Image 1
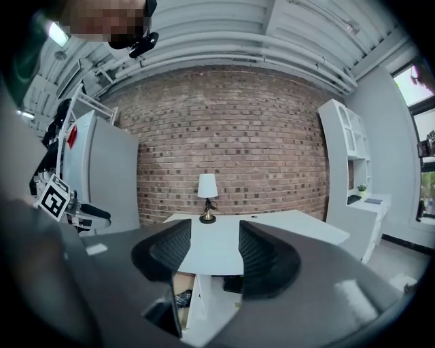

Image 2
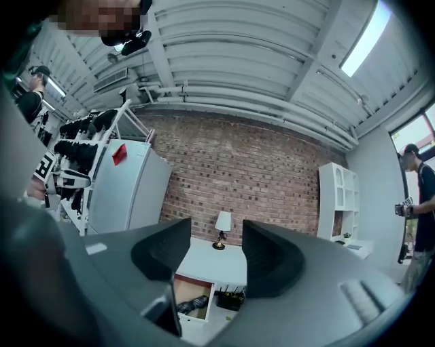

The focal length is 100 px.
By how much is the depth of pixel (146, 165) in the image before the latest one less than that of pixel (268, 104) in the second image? 13.2 inches
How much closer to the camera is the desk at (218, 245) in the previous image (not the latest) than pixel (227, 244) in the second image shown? 20.7 inches
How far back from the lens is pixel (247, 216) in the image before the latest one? 33.3 inches
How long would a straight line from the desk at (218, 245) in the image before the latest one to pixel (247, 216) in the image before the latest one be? 18.2 inches
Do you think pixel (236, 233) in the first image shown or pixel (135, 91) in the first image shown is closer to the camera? pixel (236, 233) in the first image shown
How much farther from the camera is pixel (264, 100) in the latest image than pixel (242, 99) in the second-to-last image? 5.9 inches
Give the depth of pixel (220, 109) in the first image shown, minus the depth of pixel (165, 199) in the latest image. -7.8 inches
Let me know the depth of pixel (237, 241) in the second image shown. 40.0 inches
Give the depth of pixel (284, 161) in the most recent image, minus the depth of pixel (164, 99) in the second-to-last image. 12.8 inches
